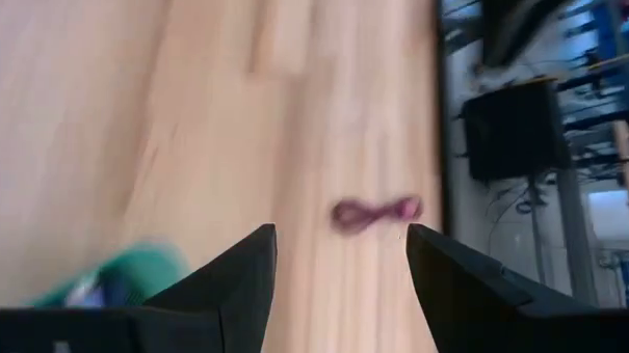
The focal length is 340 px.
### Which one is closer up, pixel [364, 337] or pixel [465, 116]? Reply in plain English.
Between pixel [465, 116] and pixel [364, 337], the nearer to the camera turns out to be pixel [364, 337].

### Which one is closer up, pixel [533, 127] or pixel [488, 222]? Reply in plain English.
Between pixel [488, 222] and pixel [533, 127], the nearer to the camera turns out to be pixel [533, 127].

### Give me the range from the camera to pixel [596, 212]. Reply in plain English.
Pixel [596, 212] is at a depth of 2.62 m.

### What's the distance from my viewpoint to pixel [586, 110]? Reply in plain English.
The camera is separated from pixel [586, 110] by 2.60 m.

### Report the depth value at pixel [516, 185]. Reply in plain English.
Pixel [516, 185] lies at roughly 2.62 m from the camera.

